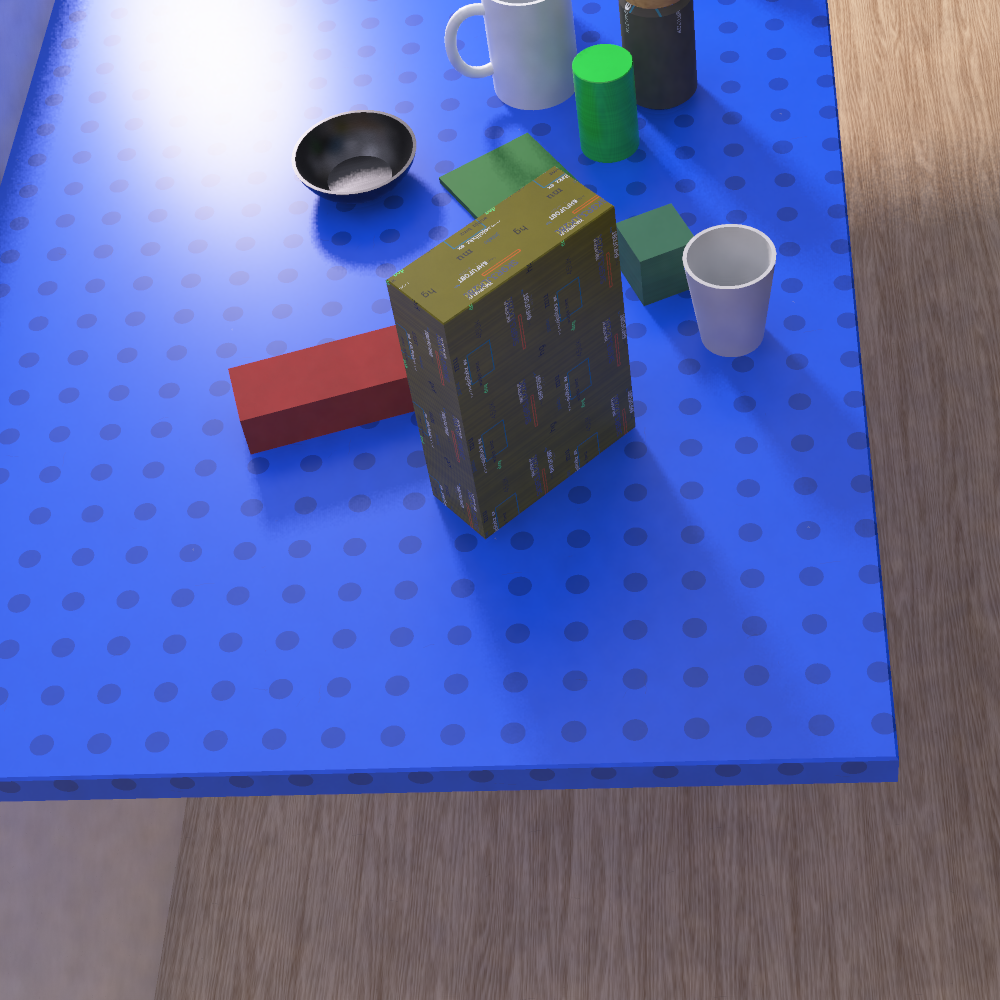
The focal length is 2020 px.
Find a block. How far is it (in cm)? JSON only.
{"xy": [321, 389], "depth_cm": 149.7}
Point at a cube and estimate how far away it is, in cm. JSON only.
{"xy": [654, 253], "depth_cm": 153.3}
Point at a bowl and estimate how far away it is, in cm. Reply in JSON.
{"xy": [354, 156], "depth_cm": 171.1}
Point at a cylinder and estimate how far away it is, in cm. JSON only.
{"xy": [606, 103], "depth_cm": 162.6}
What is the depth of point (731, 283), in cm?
152.8
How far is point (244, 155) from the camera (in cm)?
173.5
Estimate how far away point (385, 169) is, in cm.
169.6
